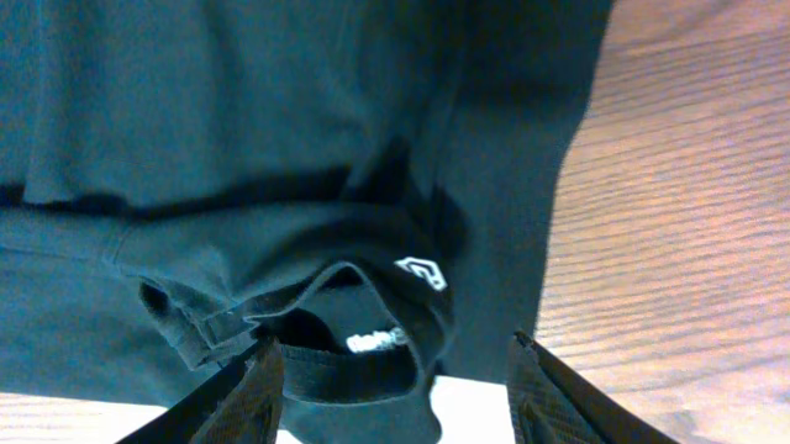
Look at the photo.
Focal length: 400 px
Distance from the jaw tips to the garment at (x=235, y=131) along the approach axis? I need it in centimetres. I'd say 10.8 centimetres.
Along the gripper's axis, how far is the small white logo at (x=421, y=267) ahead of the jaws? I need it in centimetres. That'd be 5.8 centimetres.
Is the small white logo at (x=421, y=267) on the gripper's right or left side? It's right for the small white logo at (x=421, y=267).
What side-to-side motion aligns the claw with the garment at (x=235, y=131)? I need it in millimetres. My estimate is 71 millimetres to the left.
